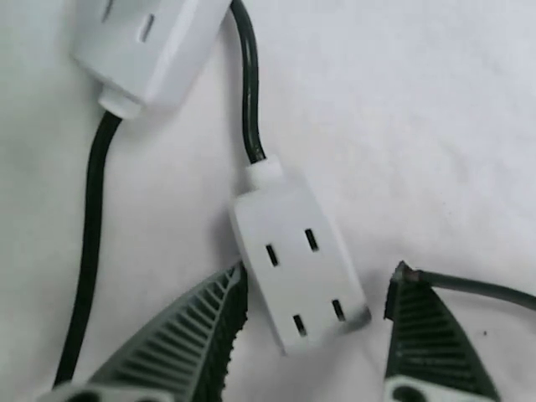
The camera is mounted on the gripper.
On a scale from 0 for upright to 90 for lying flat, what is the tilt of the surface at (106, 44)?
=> 74 degrees
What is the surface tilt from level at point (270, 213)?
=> 15 degrees
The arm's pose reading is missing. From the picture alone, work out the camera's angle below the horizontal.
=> 81 degrees
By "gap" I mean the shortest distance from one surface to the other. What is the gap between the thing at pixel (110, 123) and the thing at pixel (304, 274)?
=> 0.042 m
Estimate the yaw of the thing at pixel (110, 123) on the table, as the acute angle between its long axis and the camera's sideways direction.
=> 77 degrees
